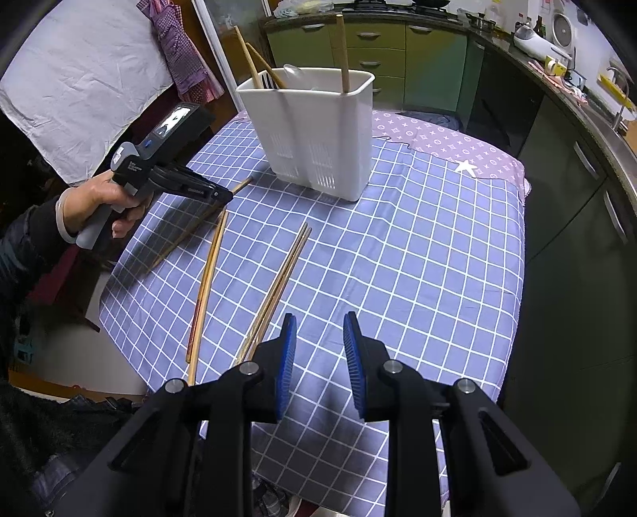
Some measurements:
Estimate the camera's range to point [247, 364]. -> Approximately 7.8 centimeters.
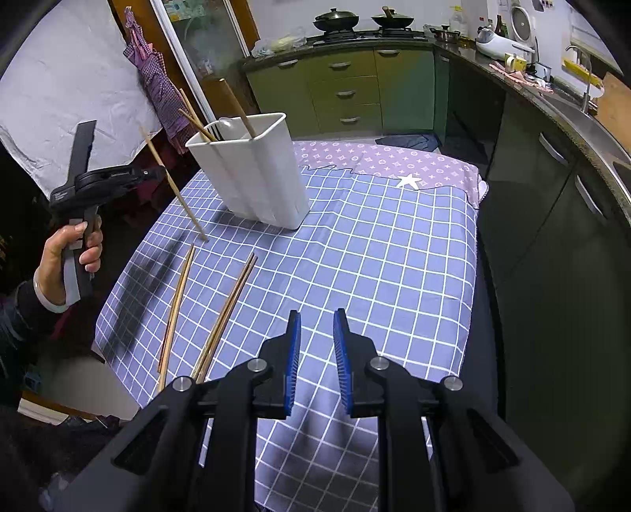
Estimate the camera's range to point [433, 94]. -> Approximately 122.0 centimeters.
